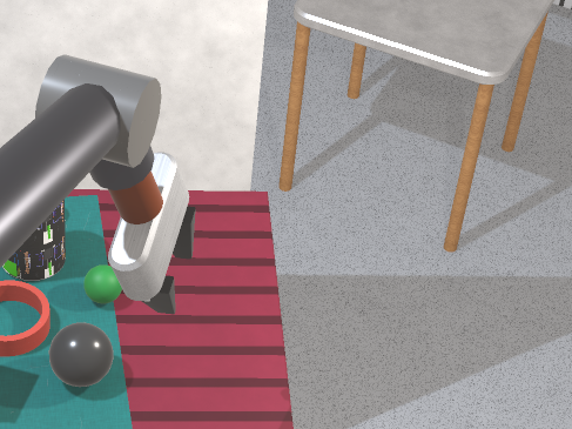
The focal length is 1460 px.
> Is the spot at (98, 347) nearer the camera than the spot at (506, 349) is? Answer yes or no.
yes
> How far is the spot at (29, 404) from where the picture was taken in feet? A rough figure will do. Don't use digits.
five feet
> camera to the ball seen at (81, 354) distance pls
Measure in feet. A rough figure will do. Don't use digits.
five feet
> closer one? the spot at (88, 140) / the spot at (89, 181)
the spot at (88, 140)
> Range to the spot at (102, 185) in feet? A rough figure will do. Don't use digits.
four feet
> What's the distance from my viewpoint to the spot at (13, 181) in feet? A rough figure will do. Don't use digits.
three feet
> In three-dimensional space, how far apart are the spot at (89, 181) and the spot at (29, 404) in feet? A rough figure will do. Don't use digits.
two feet
